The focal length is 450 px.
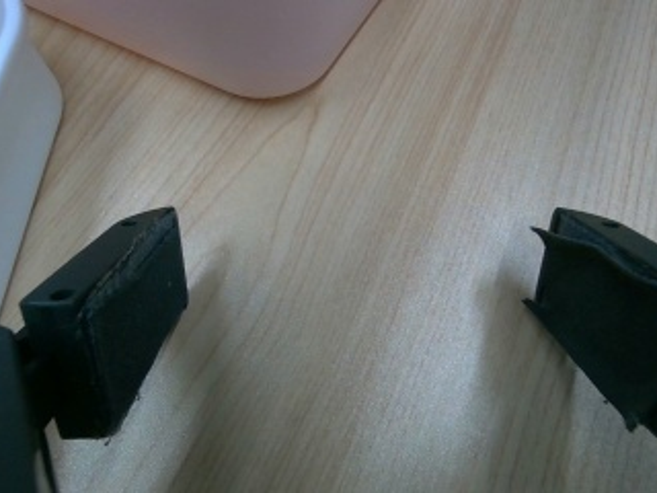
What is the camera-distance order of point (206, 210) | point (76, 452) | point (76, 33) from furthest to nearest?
1. point (76, 33)
2. point (206, 210)
3. point (76, 452)

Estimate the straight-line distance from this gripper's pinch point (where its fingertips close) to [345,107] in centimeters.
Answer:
3.9

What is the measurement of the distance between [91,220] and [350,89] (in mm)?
78

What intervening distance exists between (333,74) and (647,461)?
4.75 inches

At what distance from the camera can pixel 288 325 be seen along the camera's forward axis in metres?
0.100

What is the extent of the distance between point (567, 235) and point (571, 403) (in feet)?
0.124

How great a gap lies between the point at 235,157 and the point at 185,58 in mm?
31

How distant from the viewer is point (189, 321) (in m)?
0.100

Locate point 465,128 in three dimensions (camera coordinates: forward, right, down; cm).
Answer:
(12.3, 3.8, -3.3)

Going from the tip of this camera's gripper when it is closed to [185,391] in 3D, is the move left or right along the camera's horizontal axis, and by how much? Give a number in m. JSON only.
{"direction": "left", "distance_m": 0.035}

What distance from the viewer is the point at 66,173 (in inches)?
4.55

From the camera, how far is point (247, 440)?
9.1 cm

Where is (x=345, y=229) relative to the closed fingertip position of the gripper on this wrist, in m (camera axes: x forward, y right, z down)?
(0.002, -0.001, 0.000)

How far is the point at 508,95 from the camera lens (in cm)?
12.8

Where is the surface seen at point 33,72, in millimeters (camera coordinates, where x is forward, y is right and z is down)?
(109, -72, -43)

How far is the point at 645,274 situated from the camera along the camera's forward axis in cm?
6.7

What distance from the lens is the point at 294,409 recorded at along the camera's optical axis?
0.093 meters

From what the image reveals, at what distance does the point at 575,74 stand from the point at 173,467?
14.7 cm

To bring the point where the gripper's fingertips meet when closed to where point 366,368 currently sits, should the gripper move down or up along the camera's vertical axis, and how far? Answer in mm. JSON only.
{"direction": "down", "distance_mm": 31}

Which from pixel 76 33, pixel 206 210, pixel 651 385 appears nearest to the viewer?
pixel 651 385

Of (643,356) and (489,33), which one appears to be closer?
(643,356)

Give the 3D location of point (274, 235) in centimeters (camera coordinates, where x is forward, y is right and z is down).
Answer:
(10.9, -1.3, -0.3)

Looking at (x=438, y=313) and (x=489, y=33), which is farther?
(x=489, y=33)

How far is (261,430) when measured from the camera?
9.2 centimetres

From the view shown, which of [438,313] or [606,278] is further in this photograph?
[438,313]

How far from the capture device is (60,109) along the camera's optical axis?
122 mm

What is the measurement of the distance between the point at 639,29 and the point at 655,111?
3.3 cm
